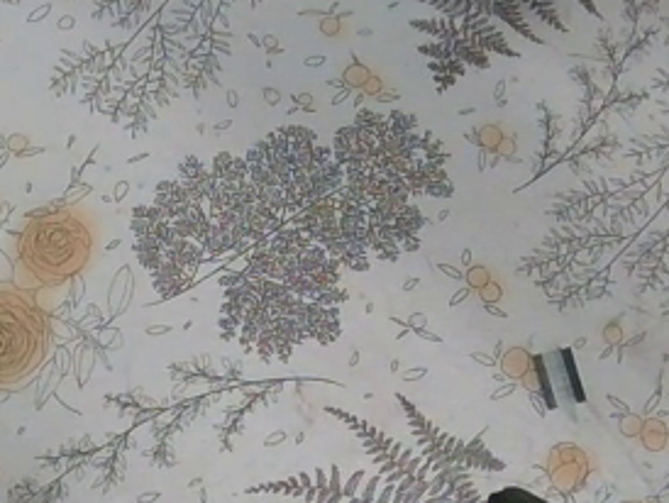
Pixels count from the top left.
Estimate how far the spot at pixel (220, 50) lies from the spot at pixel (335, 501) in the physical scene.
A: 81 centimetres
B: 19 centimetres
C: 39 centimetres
B
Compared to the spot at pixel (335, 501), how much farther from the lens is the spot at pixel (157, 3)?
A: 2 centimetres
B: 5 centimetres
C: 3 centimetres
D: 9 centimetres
B
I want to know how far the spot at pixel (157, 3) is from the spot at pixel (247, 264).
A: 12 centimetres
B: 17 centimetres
A
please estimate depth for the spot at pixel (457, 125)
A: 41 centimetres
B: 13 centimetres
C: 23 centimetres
A
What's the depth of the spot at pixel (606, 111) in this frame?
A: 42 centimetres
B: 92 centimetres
A
